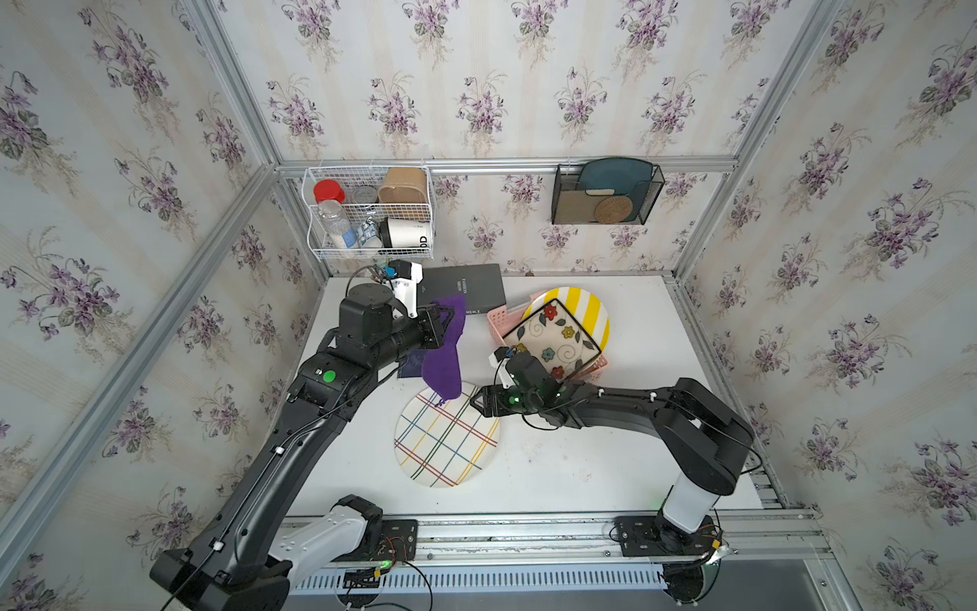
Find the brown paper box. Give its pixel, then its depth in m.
(403, 185), 0.890 m
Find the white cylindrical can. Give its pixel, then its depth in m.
(395, 232), 0.950 m
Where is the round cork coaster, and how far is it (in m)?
(611, 210), 0.992 m
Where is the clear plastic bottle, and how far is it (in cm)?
(335, 225), 93.8 cm
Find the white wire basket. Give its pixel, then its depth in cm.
(355, 213), 95.4 cm
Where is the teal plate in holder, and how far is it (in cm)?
(629, 177), 96.1 cm
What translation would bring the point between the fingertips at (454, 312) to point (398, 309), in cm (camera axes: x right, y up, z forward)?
-5.8, 0.6, -17.4
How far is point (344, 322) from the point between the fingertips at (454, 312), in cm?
23.3
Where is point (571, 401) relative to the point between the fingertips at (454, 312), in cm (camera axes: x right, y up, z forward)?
20.1, -15.1, -4.3
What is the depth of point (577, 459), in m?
0.854
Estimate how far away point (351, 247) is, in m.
0.954
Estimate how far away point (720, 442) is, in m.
0.482
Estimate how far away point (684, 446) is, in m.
0.469
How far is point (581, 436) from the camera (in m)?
0.891
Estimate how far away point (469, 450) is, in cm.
84.7
